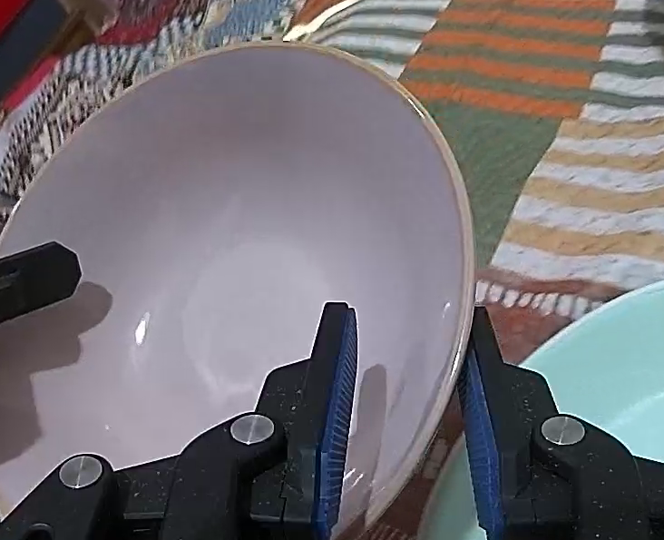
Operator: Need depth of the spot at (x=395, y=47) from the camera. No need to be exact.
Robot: Roughly 35cm
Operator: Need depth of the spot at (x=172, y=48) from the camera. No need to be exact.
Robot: Roughly 67cm
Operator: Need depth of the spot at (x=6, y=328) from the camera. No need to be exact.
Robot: Roughly 17cm
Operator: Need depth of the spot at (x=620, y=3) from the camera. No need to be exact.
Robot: Roughly 29cm
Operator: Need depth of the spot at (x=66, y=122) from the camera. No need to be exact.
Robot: Roughly 69cm
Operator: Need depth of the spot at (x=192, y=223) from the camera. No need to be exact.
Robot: Roughly 19cm
